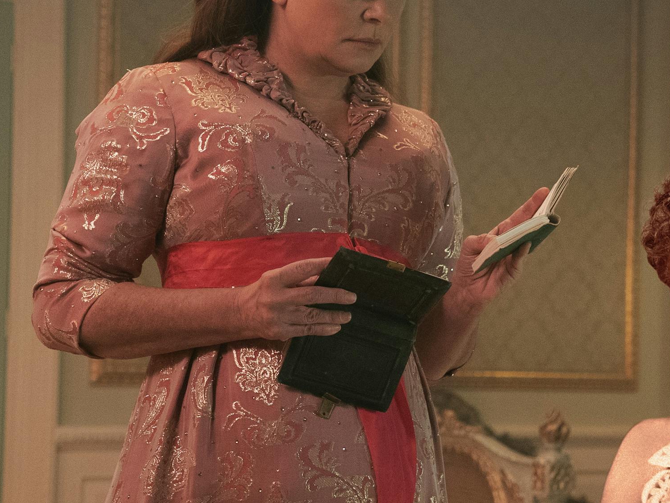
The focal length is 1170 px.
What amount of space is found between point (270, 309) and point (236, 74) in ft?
1.13

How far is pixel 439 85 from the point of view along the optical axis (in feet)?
15.8

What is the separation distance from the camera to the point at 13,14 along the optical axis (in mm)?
4259

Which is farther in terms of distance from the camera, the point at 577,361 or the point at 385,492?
the point at 577,361

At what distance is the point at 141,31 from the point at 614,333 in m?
2.36

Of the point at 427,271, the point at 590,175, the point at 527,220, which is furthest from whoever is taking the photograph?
the point at 590,175

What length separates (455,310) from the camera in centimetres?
141

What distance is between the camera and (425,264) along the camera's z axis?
1506 mm

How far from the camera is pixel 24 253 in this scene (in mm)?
4217

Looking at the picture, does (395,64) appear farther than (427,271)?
Yes

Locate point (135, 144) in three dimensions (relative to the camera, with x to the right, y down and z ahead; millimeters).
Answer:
(-223, -120, 1313)

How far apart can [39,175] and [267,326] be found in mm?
3242

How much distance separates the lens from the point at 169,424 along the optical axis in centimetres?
128

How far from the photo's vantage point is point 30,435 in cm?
418

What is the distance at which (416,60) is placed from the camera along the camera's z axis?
15.7ft

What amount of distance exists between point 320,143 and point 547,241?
3645mm

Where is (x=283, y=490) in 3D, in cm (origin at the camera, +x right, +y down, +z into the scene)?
(-5, 25, 123)

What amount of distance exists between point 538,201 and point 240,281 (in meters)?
0.35

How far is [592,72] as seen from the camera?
5.08 metres

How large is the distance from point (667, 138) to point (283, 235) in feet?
13.6

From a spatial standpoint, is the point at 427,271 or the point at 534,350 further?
the point at 534,350

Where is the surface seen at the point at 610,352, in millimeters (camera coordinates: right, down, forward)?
(1189, 435, 5036)

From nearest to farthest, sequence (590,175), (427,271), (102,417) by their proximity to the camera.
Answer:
(427,271)
(102,417)
(590,175)
